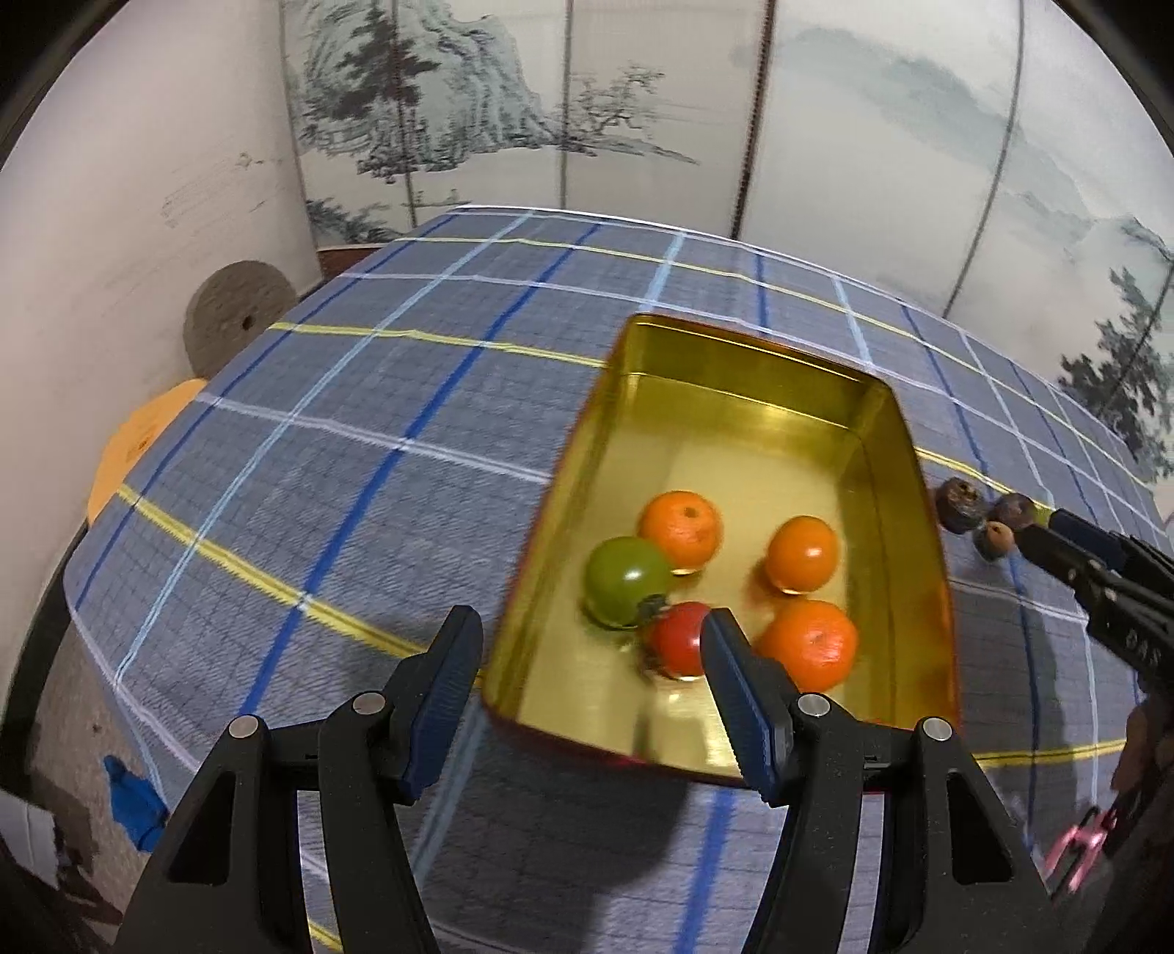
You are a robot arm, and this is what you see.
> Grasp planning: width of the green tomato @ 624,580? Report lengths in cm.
4.0 cm wide.
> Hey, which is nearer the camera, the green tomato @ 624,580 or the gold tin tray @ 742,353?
The green tomato sits closer.
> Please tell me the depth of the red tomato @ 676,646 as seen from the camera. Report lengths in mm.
It's 157 mm away.
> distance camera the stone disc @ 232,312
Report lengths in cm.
102.3 cm or so.
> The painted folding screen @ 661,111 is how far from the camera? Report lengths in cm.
Roughly 66.6 cm from the viewpoint.
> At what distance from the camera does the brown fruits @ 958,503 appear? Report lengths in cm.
About 21.6 cm.
